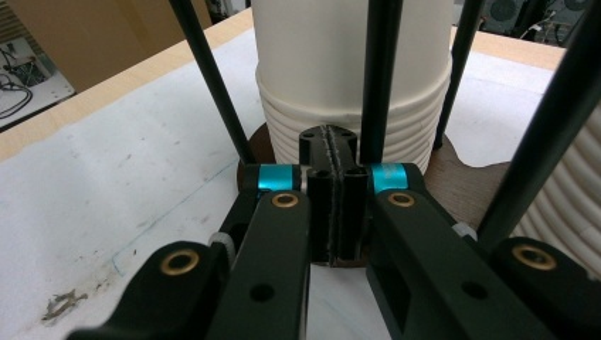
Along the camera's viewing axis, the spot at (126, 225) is 16 cm out.
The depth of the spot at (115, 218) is 16 cm.
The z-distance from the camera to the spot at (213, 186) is 17 cm.
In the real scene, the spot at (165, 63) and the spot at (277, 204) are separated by 30 cm, point to point.
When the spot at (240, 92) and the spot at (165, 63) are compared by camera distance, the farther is the spot at (165, 63).
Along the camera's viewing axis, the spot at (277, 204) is 7 cm out.
